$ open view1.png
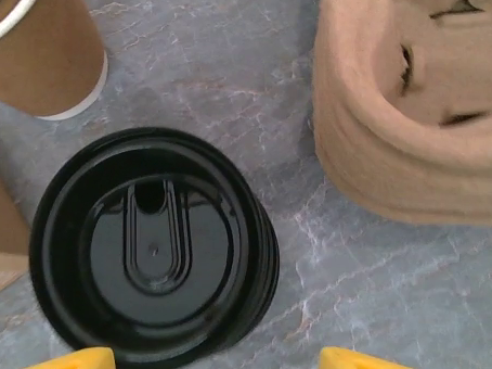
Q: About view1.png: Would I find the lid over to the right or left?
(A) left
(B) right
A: A
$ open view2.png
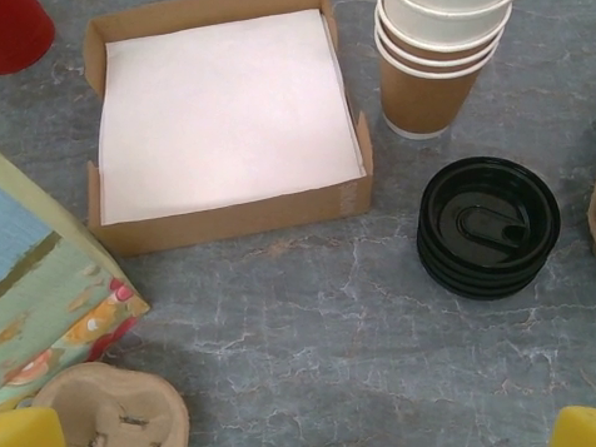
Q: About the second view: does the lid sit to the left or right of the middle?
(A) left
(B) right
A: B
